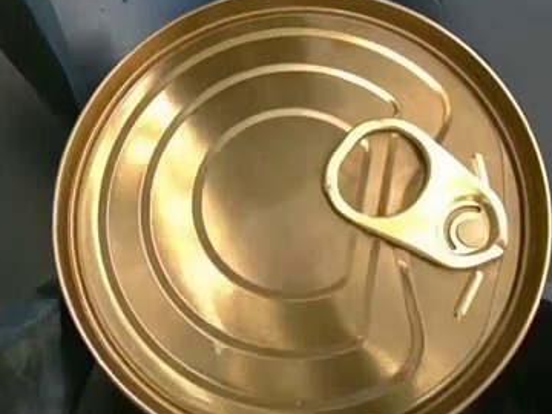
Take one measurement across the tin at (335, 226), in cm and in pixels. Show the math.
Actual size ~ 8.1 cm
Opposite edges: (54, 226), (549, 226)
Size in pixels = 549 - 54 = 495 px
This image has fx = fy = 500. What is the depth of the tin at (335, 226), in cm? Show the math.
Depth = focal length * actual size / size in pixels = 500 * 8.1 / 495 = 8.2 cm
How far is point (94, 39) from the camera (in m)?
0.137
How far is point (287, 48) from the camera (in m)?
0.088
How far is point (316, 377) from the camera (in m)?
0.078
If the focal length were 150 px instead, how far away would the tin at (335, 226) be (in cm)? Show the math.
Depth = focal length * actual size / size in pixels = 150 * 8.1 / 495 = 2.5 cm
